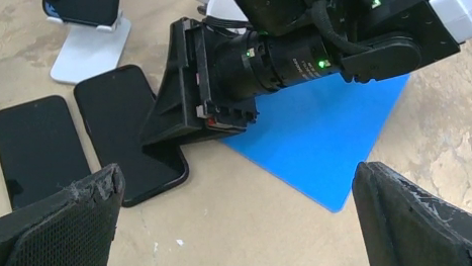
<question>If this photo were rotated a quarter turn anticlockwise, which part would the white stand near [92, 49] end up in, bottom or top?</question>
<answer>Bottom.</answer>
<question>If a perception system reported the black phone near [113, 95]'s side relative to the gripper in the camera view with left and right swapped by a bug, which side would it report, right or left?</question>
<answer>Right.</answer>
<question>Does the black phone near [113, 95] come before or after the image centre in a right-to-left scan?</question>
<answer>After.</answer>
